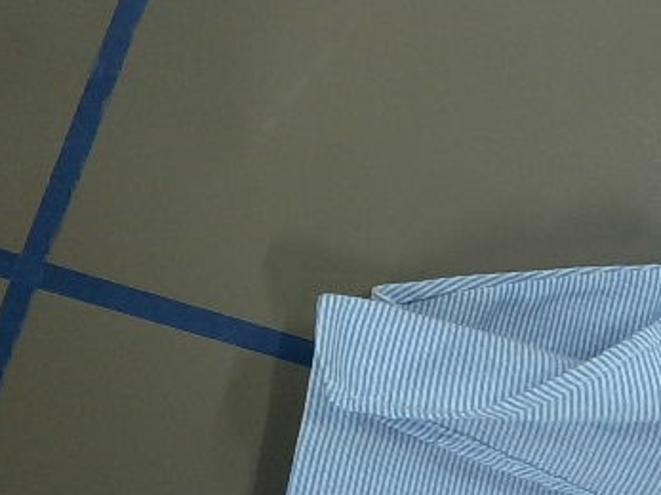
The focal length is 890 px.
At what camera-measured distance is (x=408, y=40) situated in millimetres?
358

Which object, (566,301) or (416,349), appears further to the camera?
(566,301)

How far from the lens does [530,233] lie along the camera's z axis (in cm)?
35.7

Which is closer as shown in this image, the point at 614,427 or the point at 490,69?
the point at 614,427

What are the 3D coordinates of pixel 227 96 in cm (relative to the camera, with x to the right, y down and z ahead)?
(-4.0, -5.9, 34.9)

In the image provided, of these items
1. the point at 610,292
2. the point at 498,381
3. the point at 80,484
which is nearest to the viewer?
the point at 498,381

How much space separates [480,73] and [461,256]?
0.251ft

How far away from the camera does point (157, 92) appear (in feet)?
1.137

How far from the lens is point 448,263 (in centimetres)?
35.2

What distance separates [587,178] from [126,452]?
209 millimetres

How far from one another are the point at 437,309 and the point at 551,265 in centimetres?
5.2

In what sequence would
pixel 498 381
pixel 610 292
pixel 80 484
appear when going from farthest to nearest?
pixel 610 292
pixel 80 484
pixel 498 381

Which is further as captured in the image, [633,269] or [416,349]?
[633,269]

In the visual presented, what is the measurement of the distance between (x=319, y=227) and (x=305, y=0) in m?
0.092

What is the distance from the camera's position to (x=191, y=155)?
0.346 m

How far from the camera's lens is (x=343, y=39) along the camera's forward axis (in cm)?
35.6

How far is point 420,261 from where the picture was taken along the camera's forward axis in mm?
351

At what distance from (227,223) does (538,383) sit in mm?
131

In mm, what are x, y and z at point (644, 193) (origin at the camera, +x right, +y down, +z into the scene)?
(133, -23, 363)

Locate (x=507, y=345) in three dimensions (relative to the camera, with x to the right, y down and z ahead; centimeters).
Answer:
(6.4, 3.6, 31.9)

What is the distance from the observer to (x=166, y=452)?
336 mm

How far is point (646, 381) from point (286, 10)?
0.199 metres

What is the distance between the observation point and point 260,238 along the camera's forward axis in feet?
1.134
